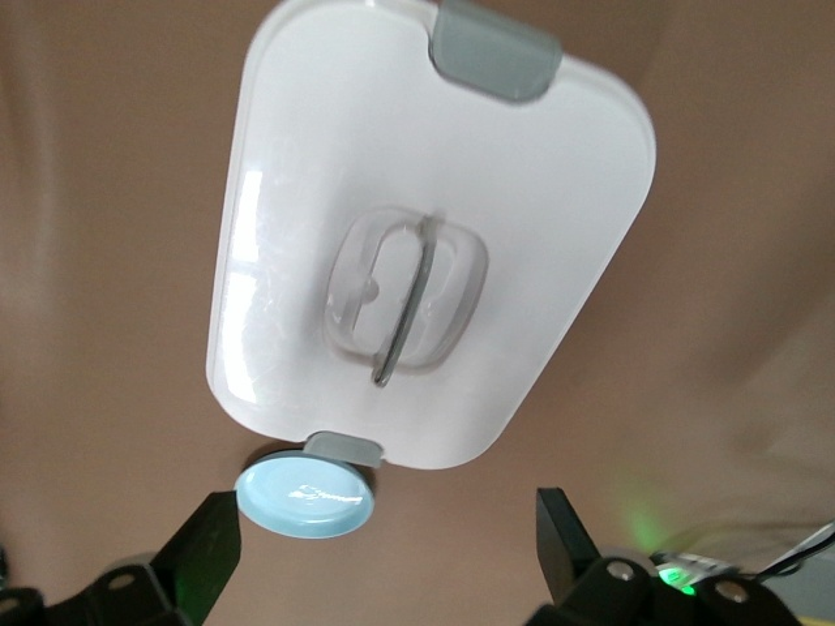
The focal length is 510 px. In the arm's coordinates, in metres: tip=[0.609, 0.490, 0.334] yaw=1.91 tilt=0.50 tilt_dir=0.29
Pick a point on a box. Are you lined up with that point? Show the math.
Box: at (522, 196)
Spot straight below the gripper: (407, 236)
Offset right in the image ≈ 0.069 m
Offset up in the image ≈ 0.028 m
Image right, in the arm's axes = (cos(yaw), sin(yaw)) = (cos(1.91), sin(1.91)) = (-0.333, 0.943)
Image up, in the arm's axes = (-sin(yaw), cos(yaw)) = (-0.943, -0.333)
Move = offset right × image right + offset up × image up = 0.069 × (-0.333, 0.943) + 0.028 × (-0.943, -0.333) = (-0.049, 0.056) m
Target = tip + move = (0.609, 0.490) + (-0.049, 0.056) = (0.560, 0.546) m
Length of the move = √((-0.049)² + 0.056²) = 0.074 m
Lined up (within 0.02 m)? 0.074 ≥ 0.02, so no
